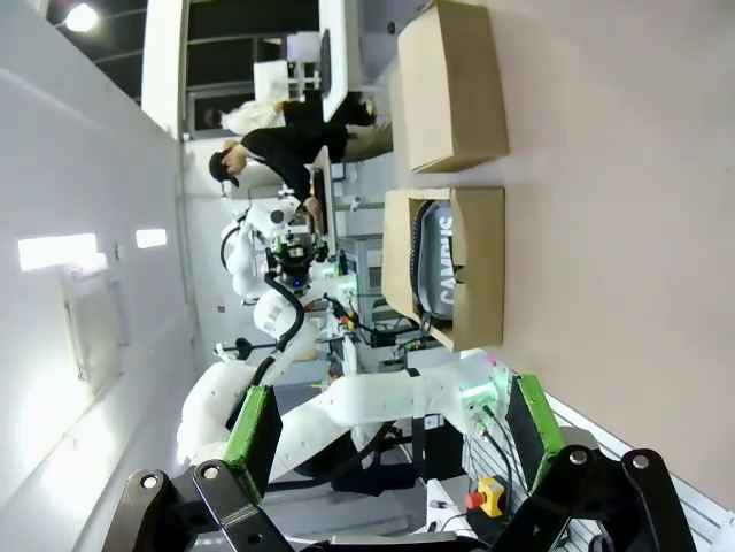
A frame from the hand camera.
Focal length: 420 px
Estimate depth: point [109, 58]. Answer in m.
3.97 m
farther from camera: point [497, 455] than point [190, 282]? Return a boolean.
False
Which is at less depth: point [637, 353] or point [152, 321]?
Point [637, 353]
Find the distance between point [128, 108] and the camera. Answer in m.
3.26 m
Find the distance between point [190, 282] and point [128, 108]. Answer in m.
2.52 m
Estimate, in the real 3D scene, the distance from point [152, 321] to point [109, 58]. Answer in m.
3.38 m
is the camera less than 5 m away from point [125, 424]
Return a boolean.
True
